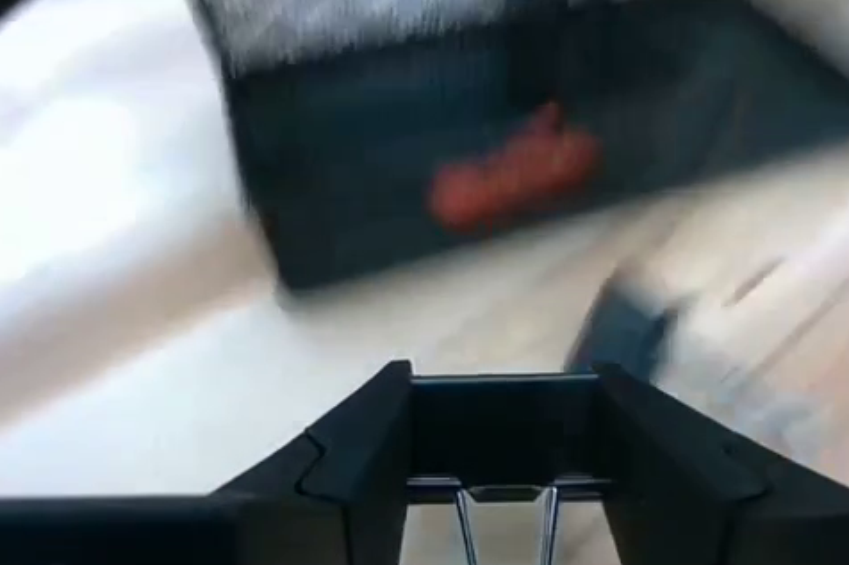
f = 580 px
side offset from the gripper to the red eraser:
0.9 cm right
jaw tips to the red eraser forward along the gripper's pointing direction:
8.9 cm
